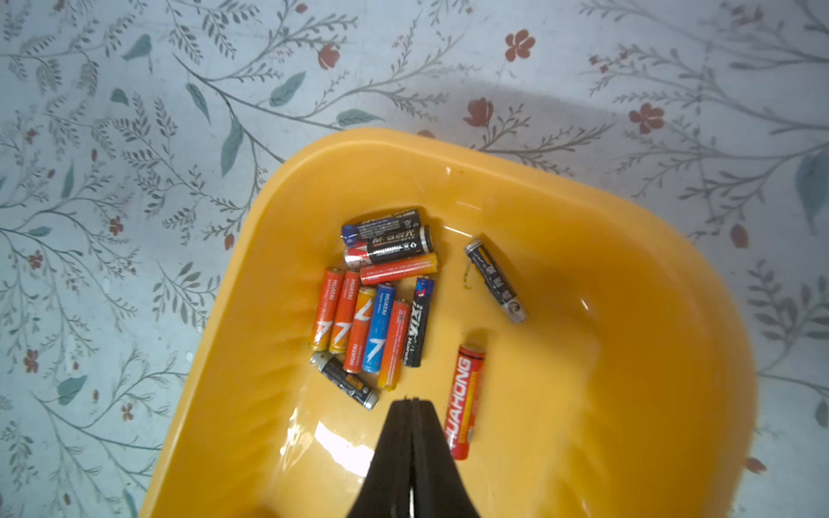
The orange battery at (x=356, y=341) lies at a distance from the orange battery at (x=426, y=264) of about 6 centimeters.
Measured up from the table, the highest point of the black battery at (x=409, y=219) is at 2 centimeters.
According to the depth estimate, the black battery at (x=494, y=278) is 15 centimeters from the camera.
